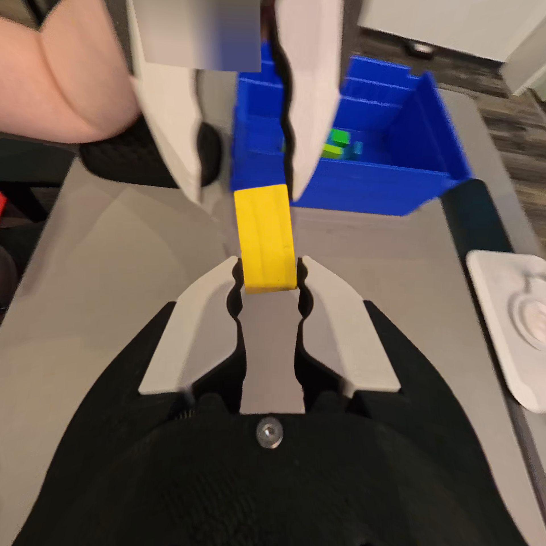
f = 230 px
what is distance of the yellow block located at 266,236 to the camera about 13.0 cm
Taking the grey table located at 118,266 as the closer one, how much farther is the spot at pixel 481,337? about 4.7 cm
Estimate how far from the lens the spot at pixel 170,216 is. about 30.6 cm
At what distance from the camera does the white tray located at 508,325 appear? about 33.0 cm
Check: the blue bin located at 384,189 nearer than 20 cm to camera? no
